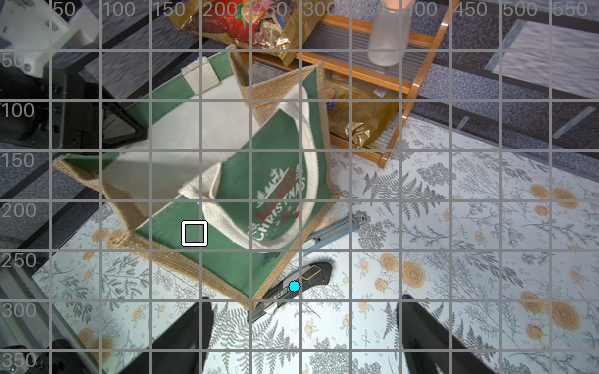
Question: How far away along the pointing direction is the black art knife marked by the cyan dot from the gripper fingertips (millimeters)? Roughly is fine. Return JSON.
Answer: {"estimate_mm": 185}

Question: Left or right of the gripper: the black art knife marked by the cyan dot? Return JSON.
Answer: {"estimate": "left"}

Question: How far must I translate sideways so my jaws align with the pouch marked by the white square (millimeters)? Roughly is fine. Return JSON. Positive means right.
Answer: {"right_mm": -95}

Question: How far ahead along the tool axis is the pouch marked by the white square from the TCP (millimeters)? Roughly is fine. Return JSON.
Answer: {"estimate_mm": 84}

